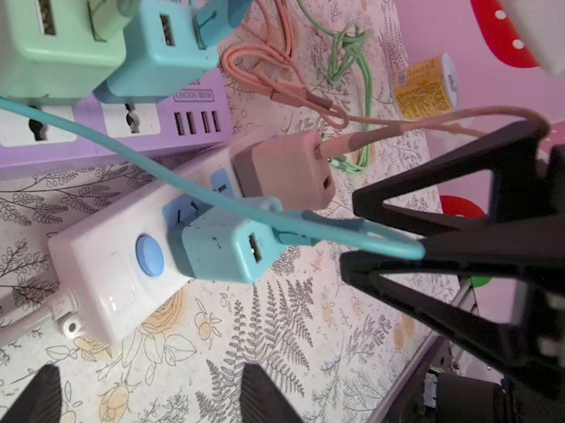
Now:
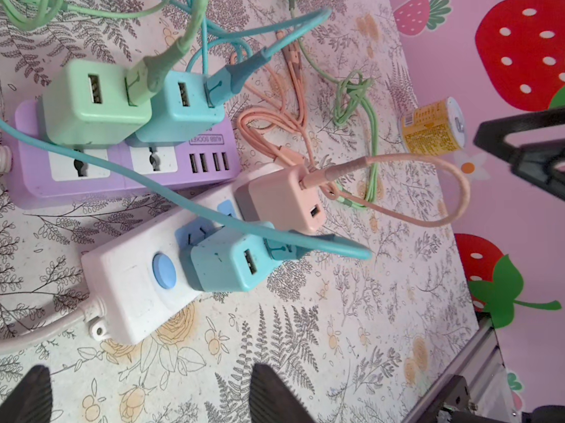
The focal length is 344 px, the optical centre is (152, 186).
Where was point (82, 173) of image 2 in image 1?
[40, 137]
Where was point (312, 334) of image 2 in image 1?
[306, 308]
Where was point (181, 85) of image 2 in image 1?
[164, 18]
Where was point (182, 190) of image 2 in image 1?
[166, 157]
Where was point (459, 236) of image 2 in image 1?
[444, 198]
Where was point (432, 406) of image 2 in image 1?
[419, 369]
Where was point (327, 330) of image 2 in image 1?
[321, 302]
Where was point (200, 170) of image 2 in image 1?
[187, 132]
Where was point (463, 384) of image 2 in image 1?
[447, 344]
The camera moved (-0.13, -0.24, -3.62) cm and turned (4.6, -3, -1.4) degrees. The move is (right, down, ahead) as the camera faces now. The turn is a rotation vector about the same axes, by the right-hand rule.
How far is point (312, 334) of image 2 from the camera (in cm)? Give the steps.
Match in image 1: (306, 308)
Lens distortion: small, but non-square pixels can throw off triangulation
Depth by eye ~ 31.8 cm
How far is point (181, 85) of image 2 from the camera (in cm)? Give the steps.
Match in image 1: (164, 18)
Lens distortion: small, but non-square pixels can throw off triangulation
Depth by eye ~ 17.8 cm
